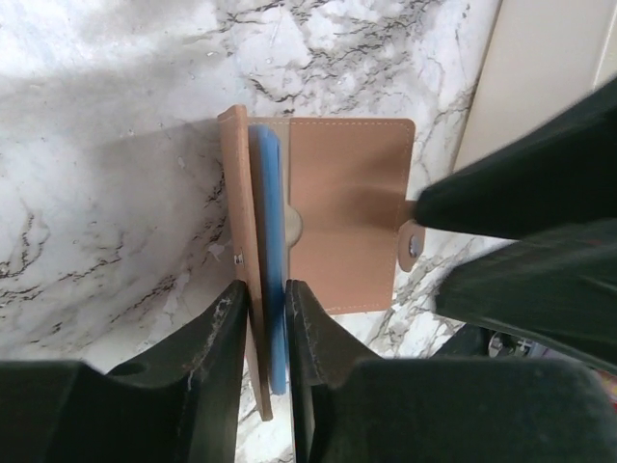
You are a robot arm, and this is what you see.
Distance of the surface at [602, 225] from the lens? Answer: 4.1 inches.
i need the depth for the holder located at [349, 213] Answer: About 8.2 inches from the camera.
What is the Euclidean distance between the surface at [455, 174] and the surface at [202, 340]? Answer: Around 4.0 inches.
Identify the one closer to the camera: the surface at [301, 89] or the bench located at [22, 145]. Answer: The bench located at [22, 145] is nearer.
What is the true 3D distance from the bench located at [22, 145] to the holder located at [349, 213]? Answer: Estimated: 5.5 inches.
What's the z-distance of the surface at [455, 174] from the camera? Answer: Depth: 5.7 inches.
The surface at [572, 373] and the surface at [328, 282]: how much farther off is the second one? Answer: The surface at [328, 282] is farther by 7.4 inches.
